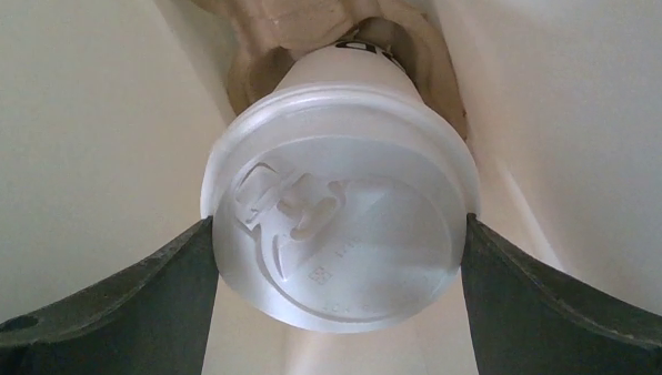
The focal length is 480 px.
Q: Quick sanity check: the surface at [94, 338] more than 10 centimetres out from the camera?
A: No
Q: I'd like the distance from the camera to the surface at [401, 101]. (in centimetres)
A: Looks like 13.1 centimetres.
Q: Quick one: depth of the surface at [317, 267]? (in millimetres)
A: The camera is 148 millimetres from the surface at [317, 267].
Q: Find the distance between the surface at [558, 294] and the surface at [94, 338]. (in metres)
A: Roughly 0.076 metres.
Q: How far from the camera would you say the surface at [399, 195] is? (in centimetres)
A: Approximately 13.6 centimetres.
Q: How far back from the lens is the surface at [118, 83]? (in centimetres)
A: Roughly 24.4 centimetres.
